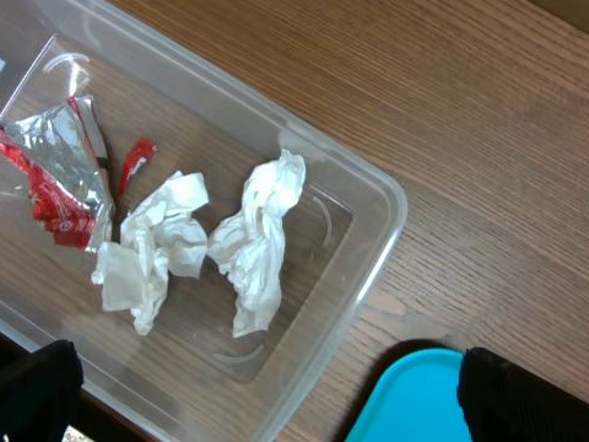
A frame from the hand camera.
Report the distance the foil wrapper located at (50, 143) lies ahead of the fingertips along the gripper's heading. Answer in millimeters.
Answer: 235mm.
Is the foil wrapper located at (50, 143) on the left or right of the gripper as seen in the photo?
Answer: Left.
